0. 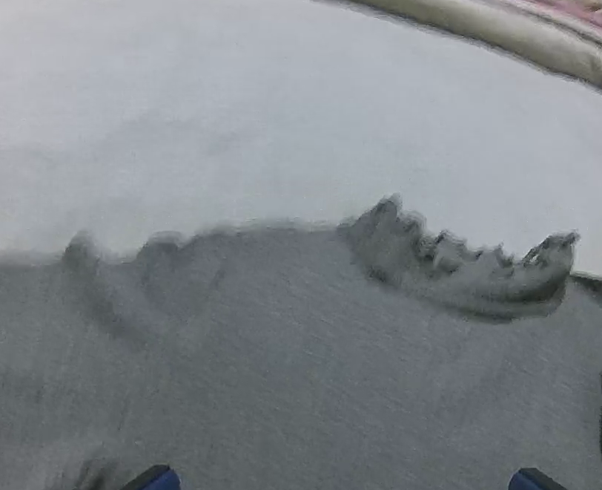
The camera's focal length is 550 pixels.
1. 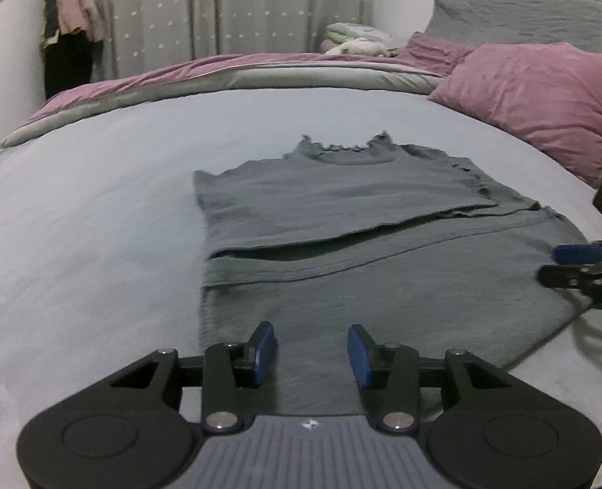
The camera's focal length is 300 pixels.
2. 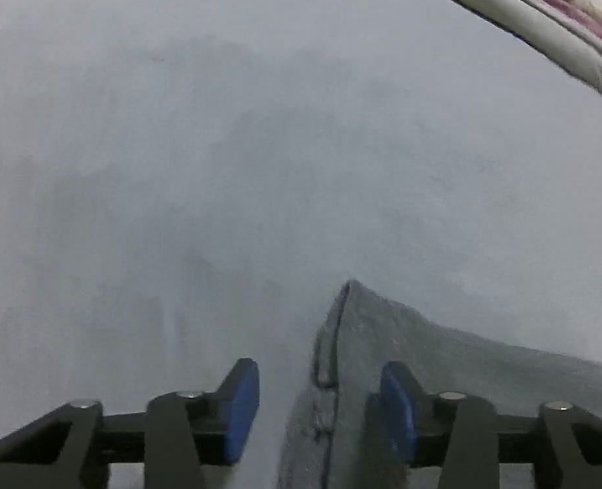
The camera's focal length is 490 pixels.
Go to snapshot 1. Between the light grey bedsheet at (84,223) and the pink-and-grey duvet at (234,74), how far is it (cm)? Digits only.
76.4

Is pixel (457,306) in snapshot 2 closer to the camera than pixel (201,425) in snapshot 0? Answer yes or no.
no

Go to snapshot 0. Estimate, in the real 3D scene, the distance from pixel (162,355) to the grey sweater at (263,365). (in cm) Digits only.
4.1

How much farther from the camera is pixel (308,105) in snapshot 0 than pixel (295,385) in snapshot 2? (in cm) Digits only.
26.8

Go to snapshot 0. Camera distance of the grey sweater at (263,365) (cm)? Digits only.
21.7

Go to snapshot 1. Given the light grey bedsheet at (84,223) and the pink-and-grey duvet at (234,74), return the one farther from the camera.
pink-and-grey duvet

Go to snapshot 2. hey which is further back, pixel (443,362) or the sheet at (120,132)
sheet at (120,132)

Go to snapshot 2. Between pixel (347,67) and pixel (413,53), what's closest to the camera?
pixel (347,67)

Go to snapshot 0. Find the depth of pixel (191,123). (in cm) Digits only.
38.6

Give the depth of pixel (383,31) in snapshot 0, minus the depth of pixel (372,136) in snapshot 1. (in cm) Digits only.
26.8

